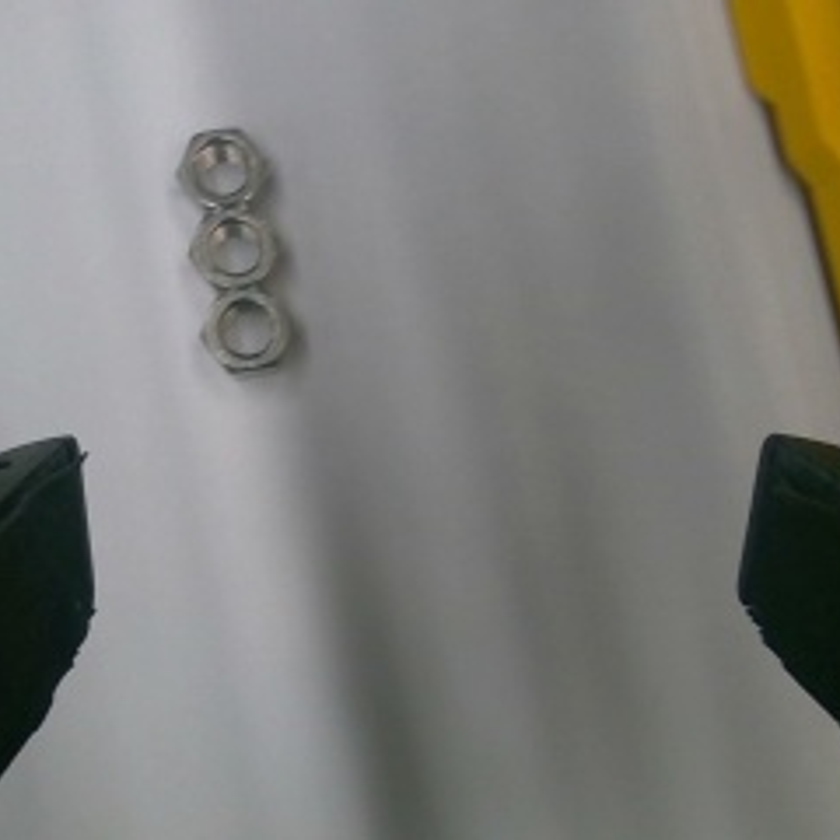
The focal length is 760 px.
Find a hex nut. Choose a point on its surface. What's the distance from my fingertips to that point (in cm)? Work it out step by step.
Where the fingertips would meet: pixel (405, 464), depth ≈ 11.2 cm
Hex nut: pixel (239, 358), depth ≈ 19.7 cm
Forward = object depth − fingertip depth = 19.7 − 11.2 = 8.5 cm
Right of the fingertips ≈ -3.6 cm
Down from the fingertips ≈ -2.2 cm
Straight-line distance = √(forward² + right² + down²) = √(8.5² + (-3.6)² + (-2.2)²) = 9.5 cm
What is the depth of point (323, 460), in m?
0.20
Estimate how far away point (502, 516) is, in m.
0.20
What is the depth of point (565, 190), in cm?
20.8
